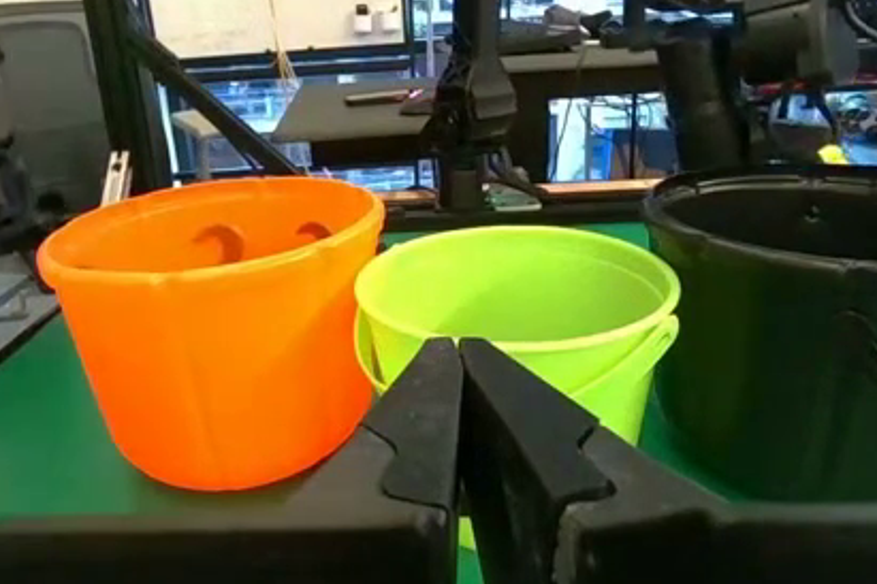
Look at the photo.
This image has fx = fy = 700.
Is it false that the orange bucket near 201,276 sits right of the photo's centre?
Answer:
Yes.
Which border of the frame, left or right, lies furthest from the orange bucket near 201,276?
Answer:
Right.
